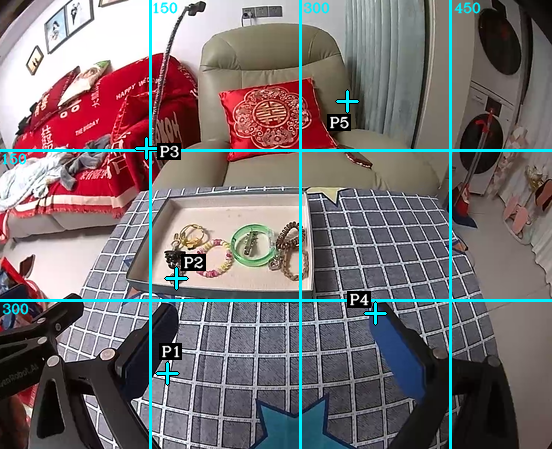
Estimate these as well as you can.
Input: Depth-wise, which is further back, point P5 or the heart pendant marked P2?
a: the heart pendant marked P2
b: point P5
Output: b
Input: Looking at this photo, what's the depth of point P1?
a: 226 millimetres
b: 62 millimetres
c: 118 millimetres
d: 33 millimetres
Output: a
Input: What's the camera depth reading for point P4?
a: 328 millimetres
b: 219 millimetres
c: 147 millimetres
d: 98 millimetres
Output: d
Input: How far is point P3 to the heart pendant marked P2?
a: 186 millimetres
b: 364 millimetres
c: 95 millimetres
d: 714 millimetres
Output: d
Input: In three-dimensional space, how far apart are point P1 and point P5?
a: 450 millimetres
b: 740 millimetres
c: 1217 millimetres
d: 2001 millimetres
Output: c
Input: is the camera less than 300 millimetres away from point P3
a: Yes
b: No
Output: b
